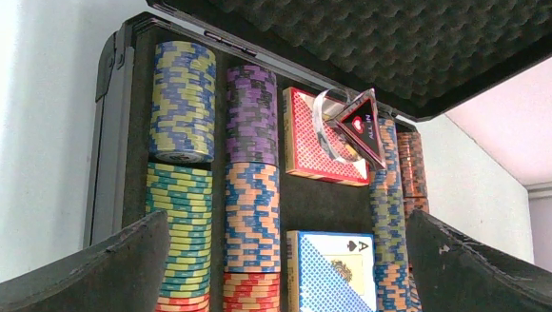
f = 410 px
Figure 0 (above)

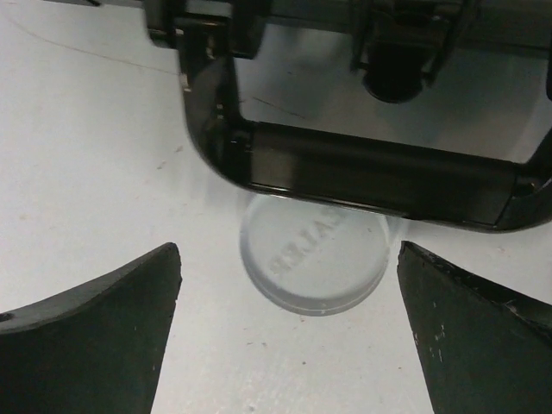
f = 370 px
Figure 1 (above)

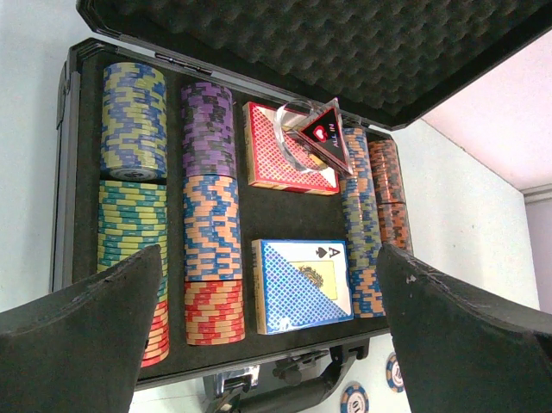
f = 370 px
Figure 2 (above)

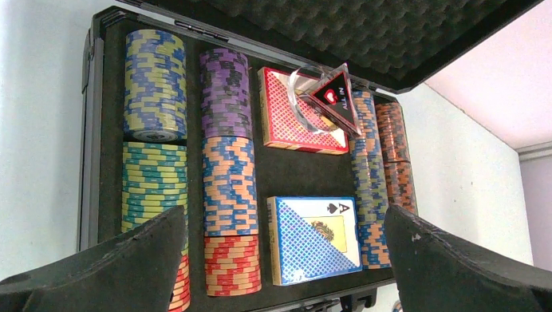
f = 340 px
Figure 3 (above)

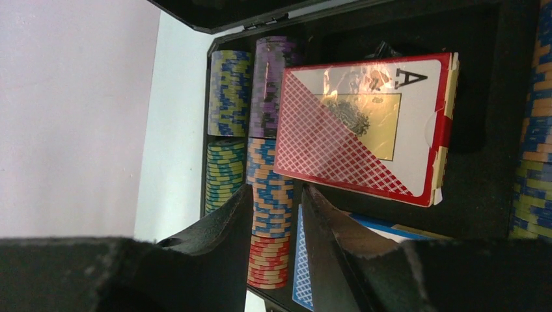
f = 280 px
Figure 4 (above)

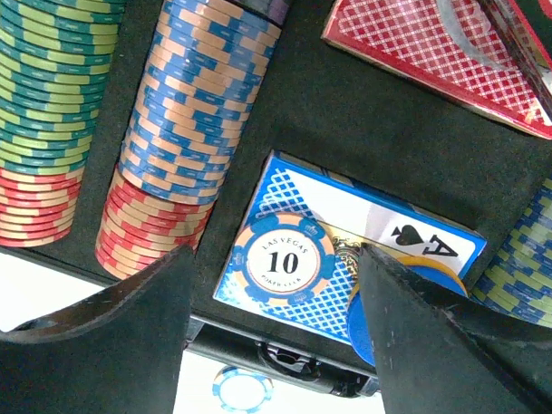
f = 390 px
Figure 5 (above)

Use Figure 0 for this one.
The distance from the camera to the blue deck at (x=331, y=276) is 29 centimetres.
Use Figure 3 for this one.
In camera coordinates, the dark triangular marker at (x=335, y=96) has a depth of 30 centimetres.
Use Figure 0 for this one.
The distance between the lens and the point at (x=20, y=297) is 7 centimetres.
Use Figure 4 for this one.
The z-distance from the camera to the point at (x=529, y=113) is 11 centimetres.
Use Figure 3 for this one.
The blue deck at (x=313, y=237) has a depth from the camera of 27 centimetres.
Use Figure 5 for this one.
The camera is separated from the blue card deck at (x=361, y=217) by 15 centimetres.
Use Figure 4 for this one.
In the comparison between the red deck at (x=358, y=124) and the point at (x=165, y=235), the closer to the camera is the red deck at (x=358, y=124).
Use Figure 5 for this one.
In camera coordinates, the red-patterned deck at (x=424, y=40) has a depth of 13 centimetres.
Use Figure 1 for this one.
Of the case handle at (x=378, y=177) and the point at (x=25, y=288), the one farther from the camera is the point at (x=25, y=288).
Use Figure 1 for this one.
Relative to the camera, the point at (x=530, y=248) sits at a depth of 15 centimetres.
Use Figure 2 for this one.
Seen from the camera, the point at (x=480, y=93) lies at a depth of 52 centimetres.
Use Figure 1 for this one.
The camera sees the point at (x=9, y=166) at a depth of 18 centimetres.
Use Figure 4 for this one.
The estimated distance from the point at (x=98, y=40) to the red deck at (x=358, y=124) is 45 centimetres.
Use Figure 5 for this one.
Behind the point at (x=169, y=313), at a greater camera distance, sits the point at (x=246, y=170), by 4 centimetres.
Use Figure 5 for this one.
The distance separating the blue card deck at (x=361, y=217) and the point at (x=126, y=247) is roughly 9 centimetres.
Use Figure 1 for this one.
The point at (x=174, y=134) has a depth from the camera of 17 centimetres.
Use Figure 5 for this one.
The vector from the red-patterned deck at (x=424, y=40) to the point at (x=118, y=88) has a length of 11 centimetres.
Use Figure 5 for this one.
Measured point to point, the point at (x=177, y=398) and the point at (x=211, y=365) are 4 centimetres apart.
